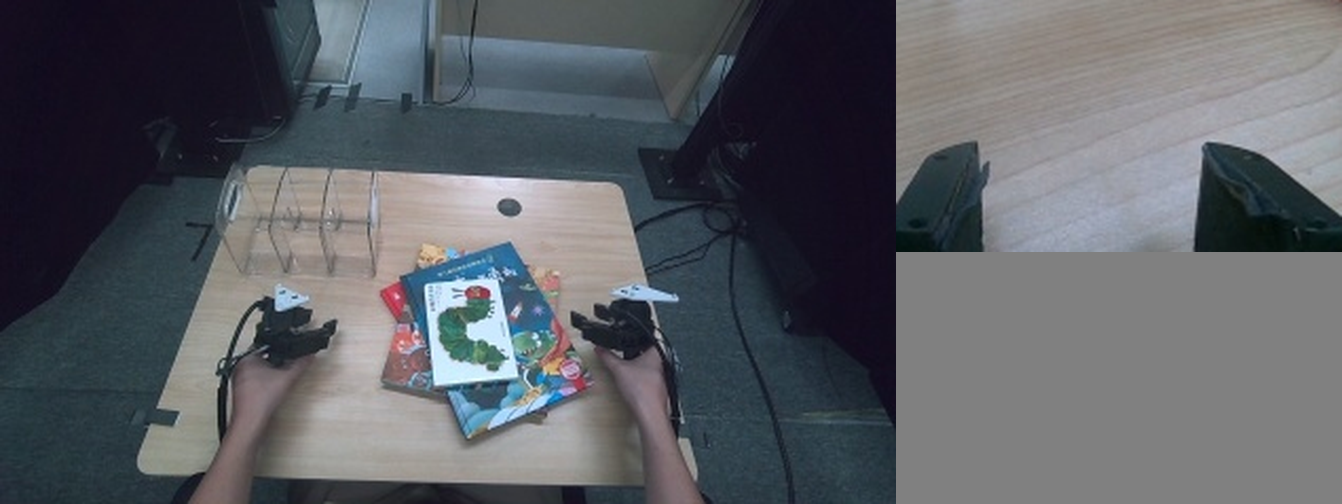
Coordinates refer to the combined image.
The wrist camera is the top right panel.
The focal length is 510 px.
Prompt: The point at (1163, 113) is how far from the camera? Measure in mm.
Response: 137

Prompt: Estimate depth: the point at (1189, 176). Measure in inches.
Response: 5.1

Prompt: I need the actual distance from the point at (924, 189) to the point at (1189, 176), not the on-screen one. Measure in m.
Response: 0.071

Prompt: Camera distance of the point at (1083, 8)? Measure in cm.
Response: 15.0

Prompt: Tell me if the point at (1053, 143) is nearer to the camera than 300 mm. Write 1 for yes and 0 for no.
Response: 1

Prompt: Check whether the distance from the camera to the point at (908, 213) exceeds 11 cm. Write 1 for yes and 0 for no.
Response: 0

